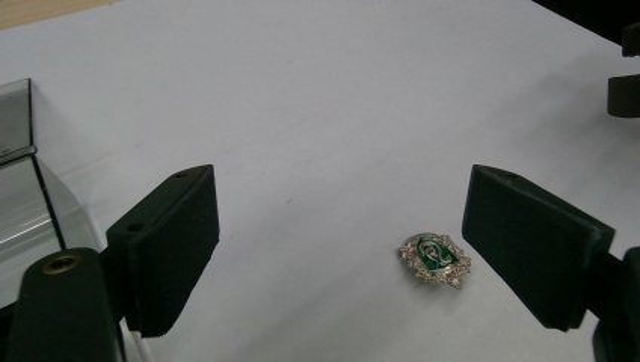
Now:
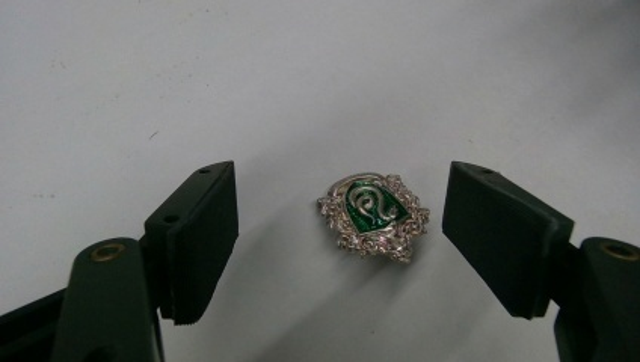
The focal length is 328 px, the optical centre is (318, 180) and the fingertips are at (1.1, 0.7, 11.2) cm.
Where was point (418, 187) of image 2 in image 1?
[462, 244]
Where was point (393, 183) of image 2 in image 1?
[445, 240]
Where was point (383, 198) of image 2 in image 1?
[441, 249]
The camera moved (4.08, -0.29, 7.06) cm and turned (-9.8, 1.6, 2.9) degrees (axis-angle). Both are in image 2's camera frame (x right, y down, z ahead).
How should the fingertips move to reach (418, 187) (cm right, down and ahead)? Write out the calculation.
In image 1: (462, 244)
Lens distortion: small
Without the rotation = (462, 244) rotated by (9.8, -1.6, -2.9) degrees = (451, 180)
Disparity in x = 451 - 418 = 33 px
Pixels from centre = 451 - 318 = 133 px
Depth = (focal length * move right - pixels from centre * move ahead) / disparity = (328 * 4.08 - 133 * 7.06) / 33 = (1338.24 - 938.98) / 33 = 399.26 / 33 = 12.1 cm
Right of the camera = (x - centre x) * depth / focal length = (418 - 318) * 12.1 / 328 = 3.7 cm
Down from the camera = (y - centre y) * depth / focal length = (187 - 180) * 12.1 / 328 = 0.3 cm
Offset = (right, down, depth) - fingertips = (3.7, 0.3, 12.1) - (1.1, 0.7, 11.2) = (2.6, -0.4, 0.9) cm
Between the fingers? maybe
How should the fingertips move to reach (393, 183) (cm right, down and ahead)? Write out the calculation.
In image 1: (445, 240)
Lens distortion: small
Without the rotation = (445, 240) rotated by (9.8, -1.6, -2.9) degrees = (434, 177)
Disparity in x = 434 - 393 = 41 px
Pixels from centre = 434 - 318 = 116 px
Depth = (focal length * move right - pixels from centre * move ahead) / disparity = (328 * 4.08 - 116 * 7.06) / 41 = (1338.24 - 818.96) / 41 = 519.28 / 41 = 12.7 cm
Right of the camera = (x - centre x) * depth / focal length = (393 - 318) * 12.7 / 328 = 2.9 cm
Down from the camera = (y - centre y) * depth / focal length = (183 - 180) * 12.7 / 328 = 0.1 cm
Offset = (right, down, depth) - fingertips = (2.9, 0.1, 12.7) - (1.1, 0.7, 11.2) = (1.8, -0.6, 1.5) cm
Between the fingers? no
